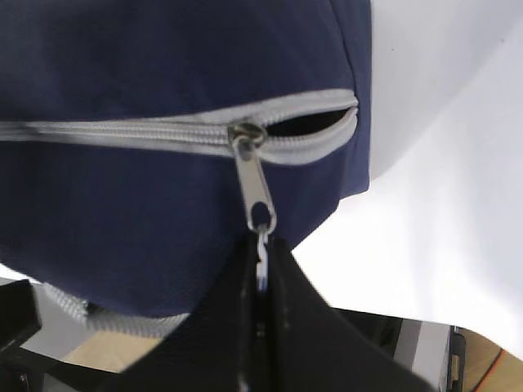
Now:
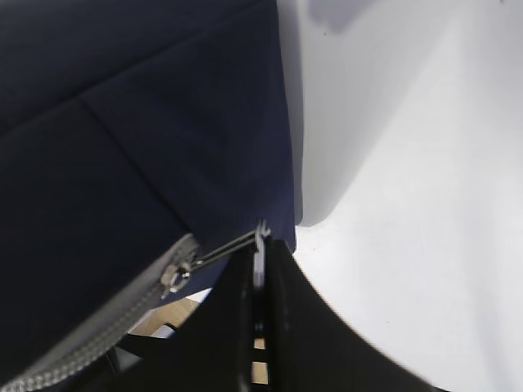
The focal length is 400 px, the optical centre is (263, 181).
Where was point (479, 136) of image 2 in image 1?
[487, 114]
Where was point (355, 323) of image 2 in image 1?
[370, 273]
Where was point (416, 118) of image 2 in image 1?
[449, 102]
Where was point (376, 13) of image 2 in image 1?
[434, 35]
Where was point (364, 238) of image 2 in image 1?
[395, 193]
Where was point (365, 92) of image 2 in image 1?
[417, 84]
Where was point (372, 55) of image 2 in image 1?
[426, 61]
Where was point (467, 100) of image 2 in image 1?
[483, 91]
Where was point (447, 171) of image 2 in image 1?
[464, 138]
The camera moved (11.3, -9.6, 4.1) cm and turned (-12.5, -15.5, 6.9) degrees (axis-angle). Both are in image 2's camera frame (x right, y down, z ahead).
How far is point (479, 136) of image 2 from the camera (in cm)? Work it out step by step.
In image 1: (487, 114)
Lens distortion: small
Corrected for the turn = (487, 114) rotated by (12.5, 15.5, -6.9) degrees = (669, -54)
Parallax in x = 669 - 479 = 190 px
Pixels from centre = 669 - 263 = 406 px
Depth = (focal length * move right - pixels from centre * move ahead) / parallax = (400 * 11.3 - 406 * 4.1) / 190 = (4520 - 1664.6) / 190 = 2855.4 / 190 = 15.0 cm
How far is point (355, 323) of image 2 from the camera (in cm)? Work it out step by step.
In image 1: (370, 273)
Lens distortion: small
Corrected for the turn = (370, 273) rotated by (12.5, 15.5, -6.9) degrees = (501, 168)
Parallax in y = 168 - 323 = -155 px
Pixels from centre = 168 - 181 = -13 px
Depth = (focal length * move down - pixels from centre * move ahead) / parallax = (400 * (-9.6) - (-13) * 4.1) / (-155) = (-3840 - (-53.3)) / (-155) = -3786.7 / (-155) = 24.4 cm
